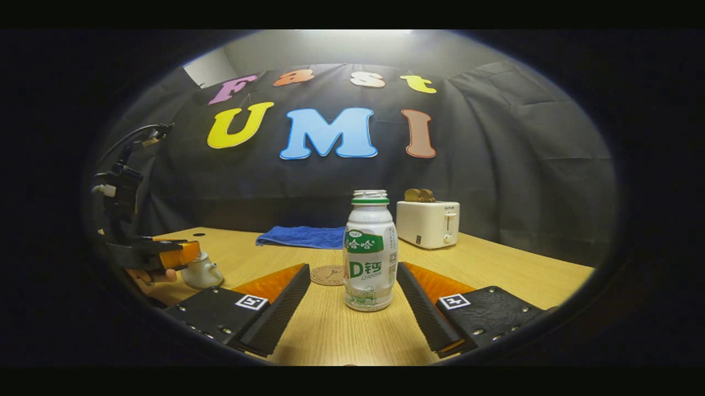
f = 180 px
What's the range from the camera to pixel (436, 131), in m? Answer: About 0.625 m.
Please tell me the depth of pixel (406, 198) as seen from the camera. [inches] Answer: Close to 22.0 in.
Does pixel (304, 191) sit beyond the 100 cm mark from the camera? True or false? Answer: false
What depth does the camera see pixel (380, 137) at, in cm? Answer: Estimated at 61.4 cm.
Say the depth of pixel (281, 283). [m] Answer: I'd estimate 0.110 m.
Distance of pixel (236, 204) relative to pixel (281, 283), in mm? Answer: It's about 640 mm.
